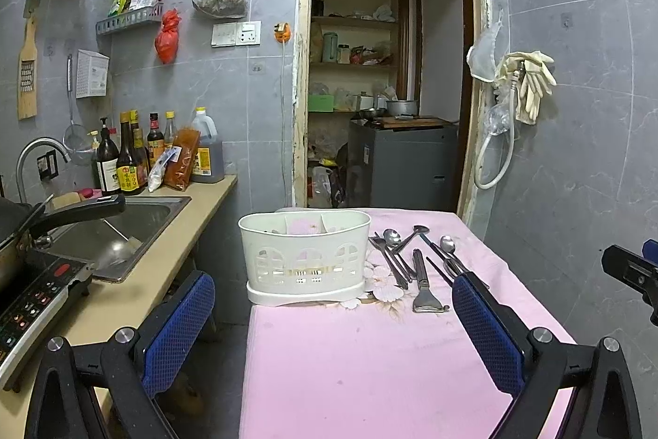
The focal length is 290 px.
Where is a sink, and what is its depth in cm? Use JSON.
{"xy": [119, 231], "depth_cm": 66.4}
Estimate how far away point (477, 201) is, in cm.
112.2
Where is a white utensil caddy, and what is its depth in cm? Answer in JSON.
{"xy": [304, 257], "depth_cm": 37.5}
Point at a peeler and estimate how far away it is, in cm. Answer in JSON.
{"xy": [423, 282], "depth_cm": 45.4}
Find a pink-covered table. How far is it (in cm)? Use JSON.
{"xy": [362, 371], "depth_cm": 29.4}
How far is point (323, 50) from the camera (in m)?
2.033
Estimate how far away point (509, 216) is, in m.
0.999
